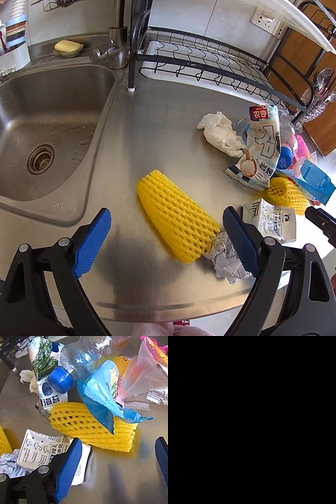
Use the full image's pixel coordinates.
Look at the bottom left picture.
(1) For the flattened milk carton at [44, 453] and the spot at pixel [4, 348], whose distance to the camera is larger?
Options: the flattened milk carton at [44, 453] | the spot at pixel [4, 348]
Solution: the spot at pixel [4, 348]
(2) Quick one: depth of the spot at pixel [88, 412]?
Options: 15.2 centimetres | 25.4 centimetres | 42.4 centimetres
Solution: 15.2 centimetres
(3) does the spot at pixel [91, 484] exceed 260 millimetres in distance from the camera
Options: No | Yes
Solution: No
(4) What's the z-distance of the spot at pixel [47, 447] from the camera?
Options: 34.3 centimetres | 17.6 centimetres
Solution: 17.6 centimetres
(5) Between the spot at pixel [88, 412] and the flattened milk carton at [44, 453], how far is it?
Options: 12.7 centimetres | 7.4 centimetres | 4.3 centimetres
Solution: 7.4 centimetres
